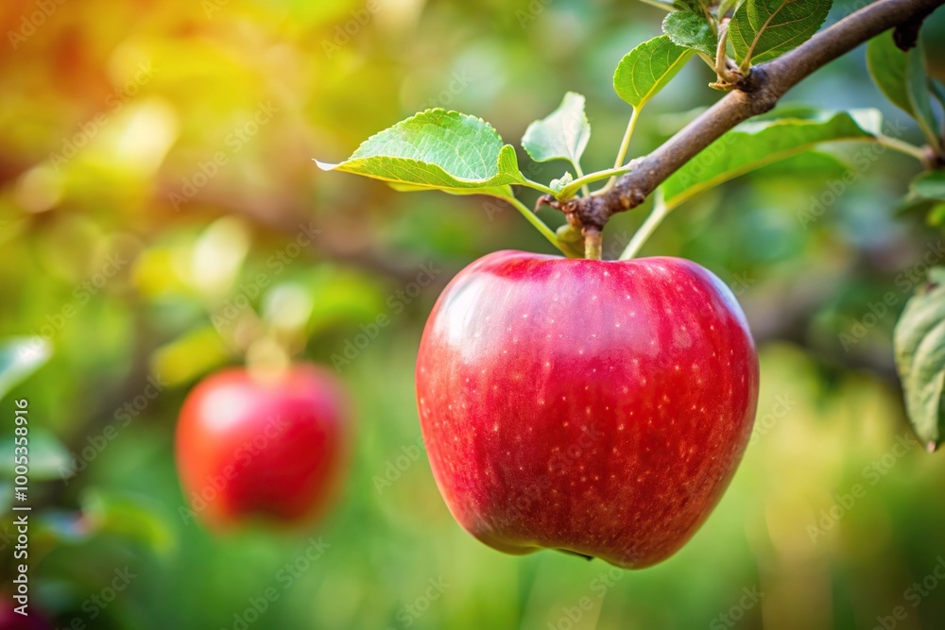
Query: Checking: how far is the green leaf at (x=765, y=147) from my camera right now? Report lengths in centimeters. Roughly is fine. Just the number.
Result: 32
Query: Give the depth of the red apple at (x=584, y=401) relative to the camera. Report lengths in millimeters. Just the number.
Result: 276
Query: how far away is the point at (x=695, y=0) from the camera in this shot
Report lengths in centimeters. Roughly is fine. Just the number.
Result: 27
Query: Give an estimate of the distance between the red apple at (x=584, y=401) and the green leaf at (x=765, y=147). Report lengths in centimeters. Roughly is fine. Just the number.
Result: 9
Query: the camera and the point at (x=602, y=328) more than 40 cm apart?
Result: No
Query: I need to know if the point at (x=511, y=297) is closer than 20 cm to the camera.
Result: No
